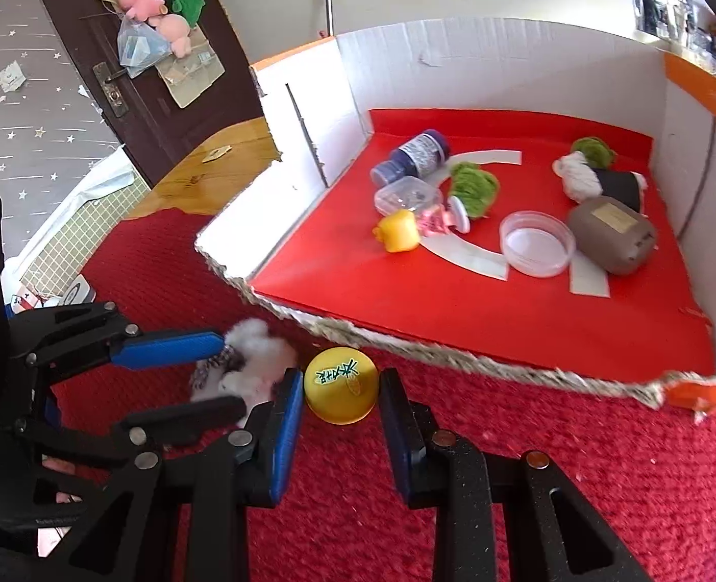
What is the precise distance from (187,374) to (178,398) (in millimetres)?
16

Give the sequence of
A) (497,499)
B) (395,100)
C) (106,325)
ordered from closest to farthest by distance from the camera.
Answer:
(497,499), (106,325), (395,100)

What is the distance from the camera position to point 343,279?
0.560ft

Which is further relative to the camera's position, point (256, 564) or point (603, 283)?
point (603, 283)

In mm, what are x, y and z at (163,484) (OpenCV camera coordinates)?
(-48, 48, 57)

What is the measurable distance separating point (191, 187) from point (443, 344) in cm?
39.3

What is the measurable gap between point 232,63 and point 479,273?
168.8 cm

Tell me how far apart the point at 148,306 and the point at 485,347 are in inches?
9.81

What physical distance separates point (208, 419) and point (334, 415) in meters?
0.057

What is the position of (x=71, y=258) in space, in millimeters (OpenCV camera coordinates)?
(-982, -124, 752)

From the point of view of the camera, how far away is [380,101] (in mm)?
248

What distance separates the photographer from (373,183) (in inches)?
8.43

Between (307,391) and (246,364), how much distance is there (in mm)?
53

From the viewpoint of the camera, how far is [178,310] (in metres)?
0.206

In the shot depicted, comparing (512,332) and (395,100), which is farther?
(395,100)

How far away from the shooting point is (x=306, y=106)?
204 millimetres

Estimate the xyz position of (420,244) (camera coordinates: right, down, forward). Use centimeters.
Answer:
(3.5, -2.6, 17.4)

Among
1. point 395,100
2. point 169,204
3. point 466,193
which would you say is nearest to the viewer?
point 466,193

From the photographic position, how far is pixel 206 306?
0.650 feet

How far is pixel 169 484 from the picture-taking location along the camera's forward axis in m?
0.058

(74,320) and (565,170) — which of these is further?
(565,170)

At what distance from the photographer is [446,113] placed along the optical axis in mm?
231

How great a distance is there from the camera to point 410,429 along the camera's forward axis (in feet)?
0.273
